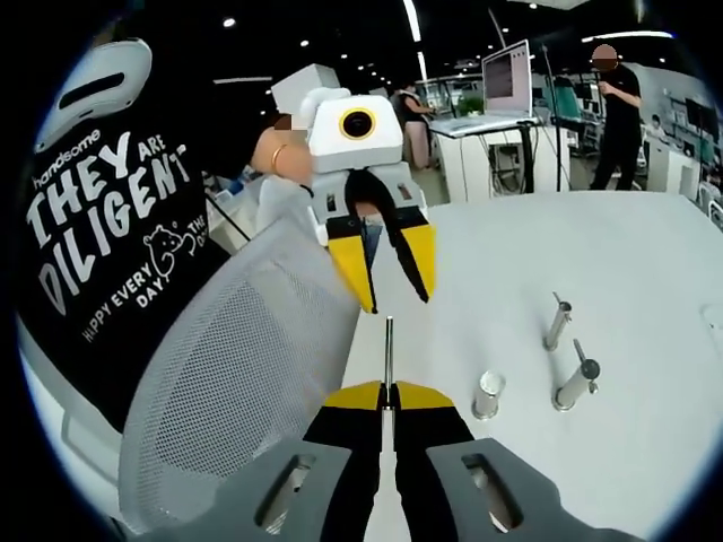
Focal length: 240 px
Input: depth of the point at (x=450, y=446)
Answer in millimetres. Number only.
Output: 53
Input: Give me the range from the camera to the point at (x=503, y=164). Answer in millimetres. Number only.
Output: 2264
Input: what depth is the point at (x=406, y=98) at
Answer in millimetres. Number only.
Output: 2612
